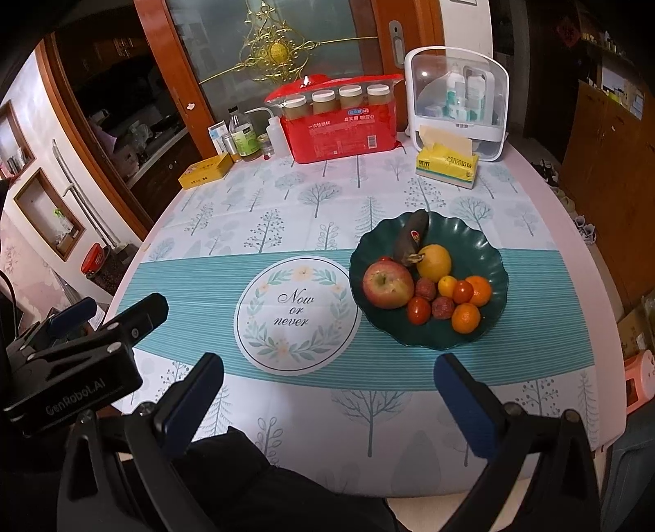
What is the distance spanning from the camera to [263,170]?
0.665 meters

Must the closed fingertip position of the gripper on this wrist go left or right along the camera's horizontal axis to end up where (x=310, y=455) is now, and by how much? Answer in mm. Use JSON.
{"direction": "left", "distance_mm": 22}

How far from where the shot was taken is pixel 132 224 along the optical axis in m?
1.127

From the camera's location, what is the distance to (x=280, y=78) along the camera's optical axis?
58.4cm

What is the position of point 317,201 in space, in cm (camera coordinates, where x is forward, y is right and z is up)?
(52.0, -2.4, 17.4)

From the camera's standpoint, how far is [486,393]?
0.075m

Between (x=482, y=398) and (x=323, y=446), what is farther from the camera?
(x=323, y=446)

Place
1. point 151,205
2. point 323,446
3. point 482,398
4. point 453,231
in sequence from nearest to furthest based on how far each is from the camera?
point 482,398 → point 323,446 → point 453,231 → point 151,205

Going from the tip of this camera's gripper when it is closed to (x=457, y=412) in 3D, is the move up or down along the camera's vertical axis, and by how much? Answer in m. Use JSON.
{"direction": "down", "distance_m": 0.018}

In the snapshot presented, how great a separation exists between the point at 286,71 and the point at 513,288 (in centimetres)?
82.2

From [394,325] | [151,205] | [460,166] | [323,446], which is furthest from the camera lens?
[151,205]

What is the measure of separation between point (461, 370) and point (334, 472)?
242 millimetres

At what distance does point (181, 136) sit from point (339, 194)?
177.8cm

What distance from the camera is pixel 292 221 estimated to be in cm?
49.8

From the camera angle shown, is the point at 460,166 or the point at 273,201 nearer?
the point at 460,166

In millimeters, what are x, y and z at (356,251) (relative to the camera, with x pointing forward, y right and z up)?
(386, 44, 48)

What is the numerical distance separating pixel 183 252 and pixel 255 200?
21.8 cm

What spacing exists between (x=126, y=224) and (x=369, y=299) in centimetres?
155.5

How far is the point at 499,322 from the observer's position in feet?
0.965

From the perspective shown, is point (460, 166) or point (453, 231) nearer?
point (453, 231)

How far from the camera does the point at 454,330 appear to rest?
0.293 meters

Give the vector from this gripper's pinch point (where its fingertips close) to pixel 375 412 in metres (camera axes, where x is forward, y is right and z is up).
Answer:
(0.141, 0.056, -0.122)

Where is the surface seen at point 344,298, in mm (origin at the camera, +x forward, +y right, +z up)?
(371, 23, -24)

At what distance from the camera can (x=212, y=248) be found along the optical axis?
0.505m

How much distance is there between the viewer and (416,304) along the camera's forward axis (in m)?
0.306

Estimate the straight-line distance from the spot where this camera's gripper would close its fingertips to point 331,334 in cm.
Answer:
21.7

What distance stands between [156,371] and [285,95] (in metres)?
0.647
